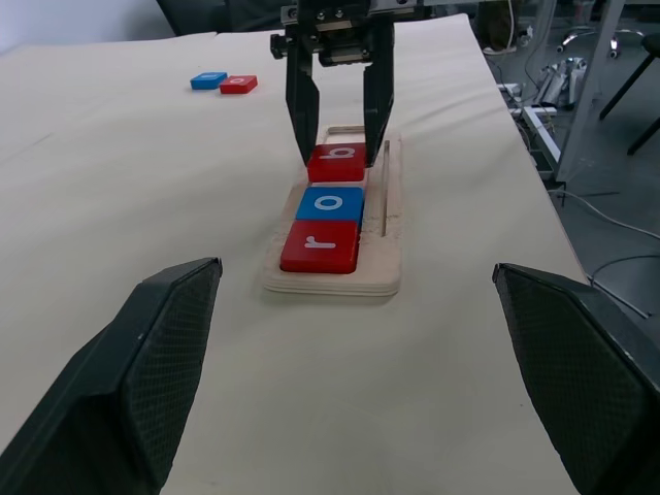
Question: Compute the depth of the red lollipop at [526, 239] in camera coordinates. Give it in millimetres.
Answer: This photo doesn't show any red lollipop.

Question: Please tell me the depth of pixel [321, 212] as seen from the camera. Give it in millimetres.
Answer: The depth is 203 mm.

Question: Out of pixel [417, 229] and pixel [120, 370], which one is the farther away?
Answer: My answer is pixel [417, 229].

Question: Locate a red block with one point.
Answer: [237, 84]

